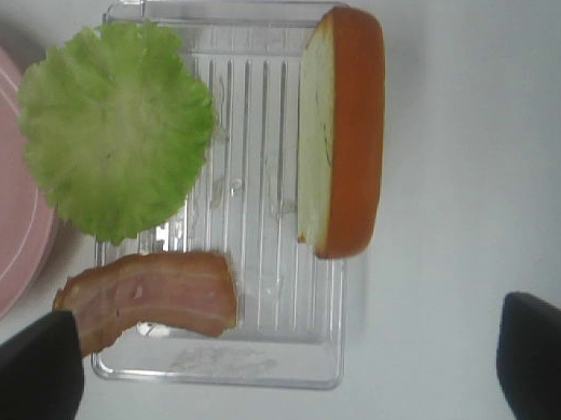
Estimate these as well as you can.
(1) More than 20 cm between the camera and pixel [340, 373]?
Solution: Yes.
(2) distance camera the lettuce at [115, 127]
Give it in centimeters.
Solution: 28.4
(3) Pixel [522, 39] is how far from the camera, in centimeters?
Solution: 32.3
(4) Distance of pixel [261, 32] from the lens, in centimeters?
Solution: 32.5
